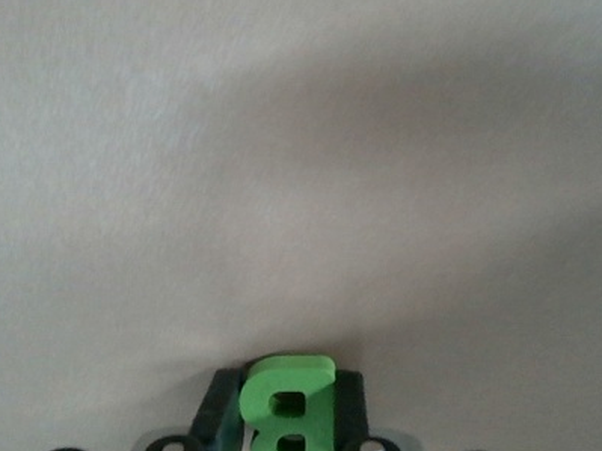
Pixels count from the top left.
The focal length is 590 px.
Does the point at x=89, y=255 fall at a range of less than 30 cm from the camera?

Yep

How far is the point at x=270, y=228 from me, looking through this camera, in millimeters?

155 mm

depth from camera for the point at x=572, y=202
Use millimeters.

147 mm

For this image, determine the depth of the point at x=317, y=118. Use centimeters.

14.8 cm

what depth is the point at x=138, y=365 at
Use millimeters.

166 mm

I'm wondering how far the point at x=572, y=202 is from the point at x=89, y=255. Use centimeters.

12.8 cm

